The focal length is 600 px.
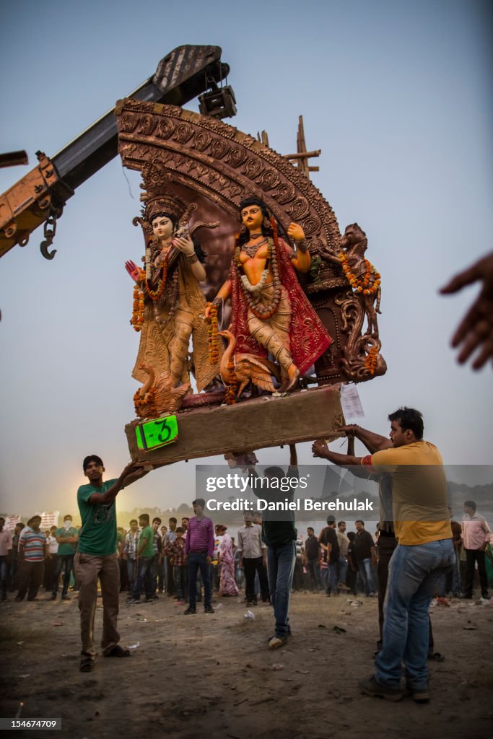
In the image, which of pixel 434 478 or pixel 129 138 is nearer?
pixel 434 478

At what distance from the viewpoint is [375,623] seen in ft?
21.0

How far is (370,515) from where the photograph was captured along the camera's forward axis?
5.23 m

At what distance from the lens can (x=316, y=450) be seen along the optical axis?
14.7 feet

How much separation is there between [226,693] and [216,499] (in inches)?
63.0

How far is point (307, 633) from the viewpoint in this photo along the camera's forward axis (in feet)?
19.3

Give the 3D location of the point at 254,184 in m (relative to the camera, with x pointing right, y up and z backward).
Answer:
(0.07, 1.73, -5.64)

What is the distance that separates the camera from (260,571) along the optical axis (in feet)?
27.2

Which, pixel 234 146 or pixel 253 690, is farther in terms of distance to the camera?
pixel 234 146

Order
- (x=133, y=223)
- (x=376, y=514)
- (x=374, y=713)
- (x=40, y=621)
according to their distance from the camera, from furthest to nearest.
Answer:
(x=40, y=621) > (x=133, y=223) > (x=376, y=514) > (x=374, y=713)

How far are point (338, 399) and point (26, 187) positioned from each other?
4.66m

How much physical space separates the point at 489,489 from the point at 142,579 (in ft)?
17.2

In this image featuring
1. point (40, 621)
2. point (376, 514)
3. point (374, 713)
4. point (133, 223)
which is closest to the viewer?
point (374, 713)

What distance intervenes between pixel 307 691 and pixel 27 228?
5.78 meters

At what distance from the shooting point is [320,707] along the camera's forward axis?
3910 millimetres

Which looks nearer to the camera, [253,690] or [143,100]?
[253,690]

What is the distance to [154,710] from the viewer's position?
399cm

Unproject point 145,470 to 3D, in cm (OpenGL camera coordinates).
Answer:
(-87, -87, -519)

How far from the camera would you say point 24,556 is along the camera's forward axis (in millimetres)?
9500

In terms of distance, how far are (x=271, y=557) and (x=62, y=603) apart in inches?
189

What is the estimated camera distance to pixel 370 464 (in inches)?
160

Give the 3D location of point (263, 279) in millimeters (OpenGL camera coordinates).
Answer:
(145, 784, -5273)

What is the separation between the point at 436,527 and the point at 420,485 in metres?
0.28
